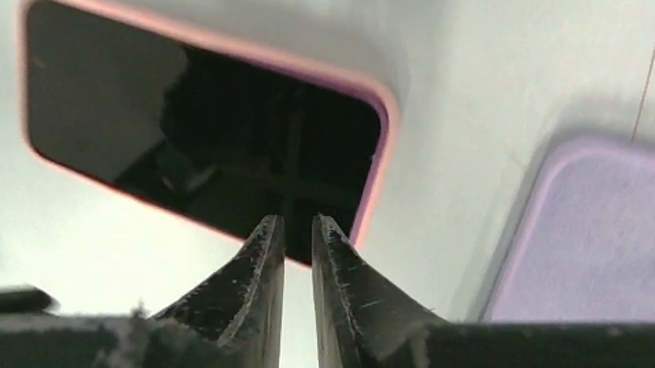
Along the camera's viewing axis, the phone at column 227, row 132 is 19 cm out.
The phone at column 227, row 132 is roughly 7 cm across.
